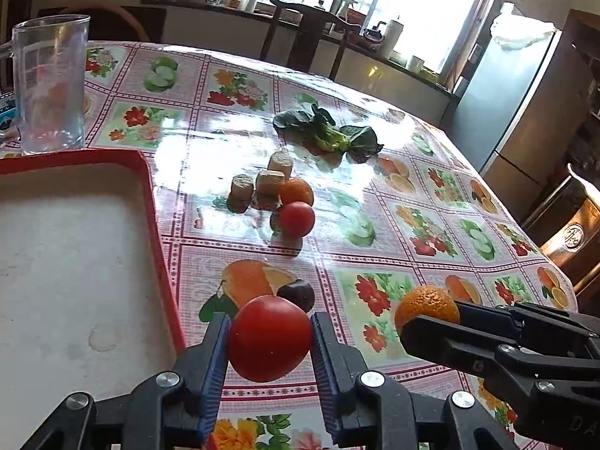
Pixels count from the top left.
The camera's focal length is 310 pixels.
Prompt: Would the horizontal pixel coordinate of the centre be larger than that of the red-rimmed tray near (38, 284)?
A) no B) yes
Response: B

Prompt: If a curtain were drawn across the photo starting from the left edge, would the red-rimmed tray near (38, 284) be hidden before the centre is?
A) yes B) no
Response: A

